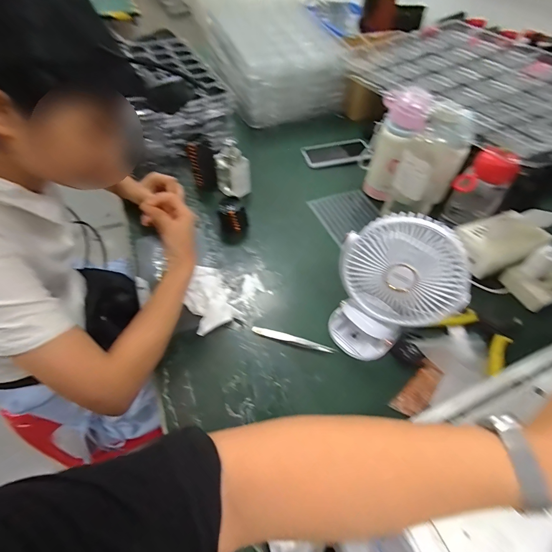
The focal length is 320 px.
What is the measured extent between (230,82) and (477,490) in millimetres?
1162

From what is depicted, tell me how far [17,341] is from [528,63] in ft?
2.969

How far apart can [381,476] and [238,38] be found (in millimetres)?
1199

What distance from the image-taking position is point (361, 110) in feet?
3.109

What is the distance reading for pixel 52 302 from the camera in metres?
0.393

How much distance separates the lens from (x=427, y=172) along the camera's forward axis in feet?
1.839

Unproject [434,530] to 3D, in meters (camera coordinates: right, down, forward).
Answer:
(0.118, 0.189, 0.239)

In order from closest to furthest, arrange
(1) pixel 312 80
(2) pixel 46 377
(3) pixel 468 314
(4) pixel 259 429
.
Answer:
(4) pixel 259 429
(2) pixel 46 377
(3) pixel 468 314
(1) pixel 312 80

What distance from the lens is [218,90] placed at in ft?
2.497

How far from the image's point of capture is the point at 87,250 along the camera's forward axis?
788 millimetres

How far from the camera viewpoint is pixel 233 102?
78.0 cm

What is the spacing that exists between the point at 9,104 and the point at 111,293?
1.346 ft

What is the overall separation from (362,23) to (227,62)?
0.484 meters

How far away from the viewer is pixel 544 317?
1.749 ft

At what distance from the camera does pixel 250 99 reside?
846 mm

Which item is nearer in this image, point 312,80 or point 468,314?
point 468,314

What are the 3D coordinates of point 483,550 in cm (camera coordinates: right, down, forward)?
(15.0, 19.8, 23.2)

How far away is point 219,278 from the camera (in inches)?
22.77

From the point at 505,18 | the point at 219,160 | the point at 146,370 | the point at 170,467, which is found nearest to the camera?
the point at 170,467

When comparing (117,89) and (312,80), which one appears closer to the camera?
(117,89)

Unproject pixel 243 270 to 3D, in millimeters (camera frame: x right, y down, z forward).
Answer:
(-60, -10, 589)

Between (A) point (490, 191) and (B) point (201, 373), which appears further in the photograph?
(A) point (490, 191)

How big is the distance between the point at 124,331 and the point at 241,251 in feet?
0.854
